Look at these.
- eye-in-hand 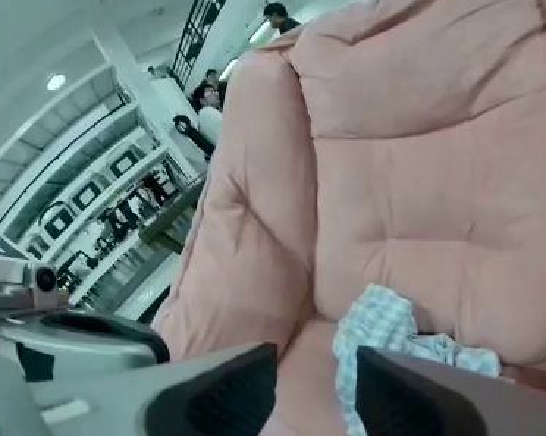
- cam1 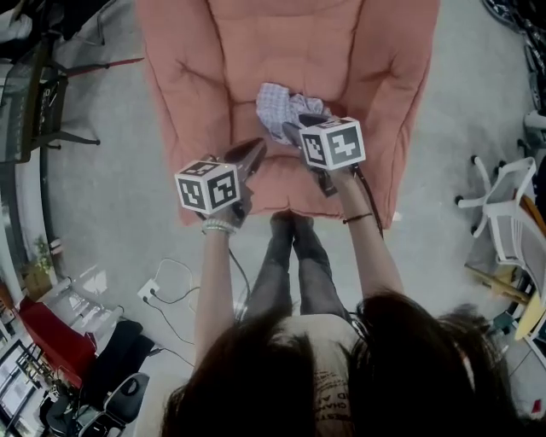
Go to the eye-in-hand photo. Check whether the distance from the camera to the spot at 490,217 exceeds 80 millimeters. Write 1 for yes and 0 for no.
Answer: 1
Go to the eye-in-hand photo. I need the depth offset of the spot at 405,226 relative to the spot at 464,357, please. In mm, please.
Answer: 102 millimeters.
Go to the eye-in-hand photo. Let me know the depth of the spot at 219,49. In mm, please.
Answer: 4475 millimeters.
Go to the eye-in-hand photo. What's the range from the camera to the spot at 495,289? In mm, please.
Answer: 156 millimeters.
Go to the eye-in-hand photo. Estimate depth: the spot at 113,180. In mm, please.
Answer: 1774 millimeters.
